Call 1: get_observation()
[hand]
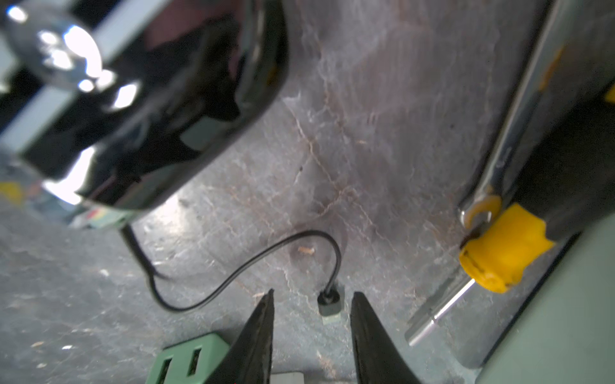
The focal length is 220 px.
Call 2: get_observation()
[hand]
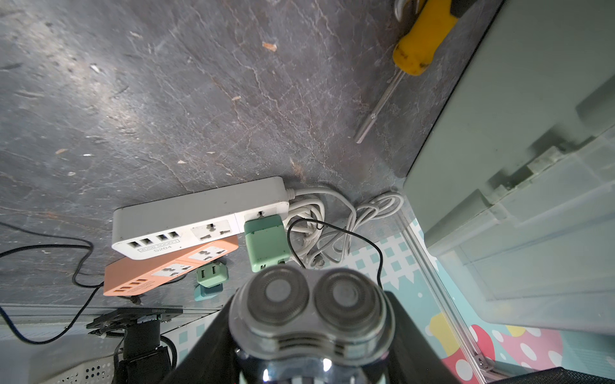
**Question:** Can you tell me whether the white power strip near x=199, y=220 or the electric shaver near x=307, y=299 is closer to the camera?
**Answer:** electric shaver

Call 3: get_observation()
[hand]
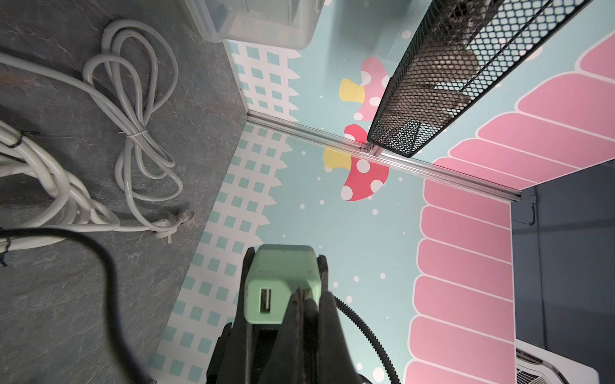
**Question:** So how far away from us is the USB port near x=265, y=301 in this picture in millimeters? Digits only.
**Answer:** 110

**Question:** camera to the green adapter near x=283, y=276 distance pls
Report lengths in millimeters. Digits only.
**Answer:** 113

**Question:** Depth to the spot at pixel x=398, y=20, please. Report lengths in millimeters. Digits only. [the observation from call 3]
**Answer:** 369

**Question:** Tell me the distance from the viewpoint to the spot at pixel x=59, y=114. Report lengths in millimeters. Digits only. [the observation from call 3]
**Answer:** 206

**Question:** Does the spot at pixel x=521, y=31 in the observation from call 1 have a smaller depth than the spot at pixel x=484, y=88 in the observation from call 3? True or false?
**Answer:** True

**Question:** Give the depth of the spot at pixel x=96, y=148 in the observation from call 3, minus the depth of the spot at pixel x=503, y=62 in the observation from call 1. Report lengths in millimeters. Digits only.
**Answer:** 172

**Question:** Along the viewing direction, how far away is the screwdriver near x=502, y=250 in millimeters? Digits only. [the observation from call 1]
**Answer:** 105

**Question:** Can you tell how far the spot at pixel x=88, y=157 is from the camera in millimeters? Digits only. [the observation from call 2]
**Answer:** 145

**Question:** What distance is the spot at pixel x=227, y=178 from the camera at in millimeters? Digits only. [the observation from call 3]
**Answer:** 700

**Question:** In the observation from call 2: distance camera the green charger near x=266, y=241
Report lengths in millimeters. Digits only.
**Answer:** 222

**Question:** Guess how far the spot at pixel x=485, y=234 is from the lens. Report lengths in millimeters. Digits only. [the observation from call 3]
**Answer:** 695

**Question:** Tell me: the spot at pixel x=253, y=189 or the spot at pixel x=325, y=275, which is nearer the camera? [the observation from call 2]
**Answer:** spot at pixel x=325, y=275

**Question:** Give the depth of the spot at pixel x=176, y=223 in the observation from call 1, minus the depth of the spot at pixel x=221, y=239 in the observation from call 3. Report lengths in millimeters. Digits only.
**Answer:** -553

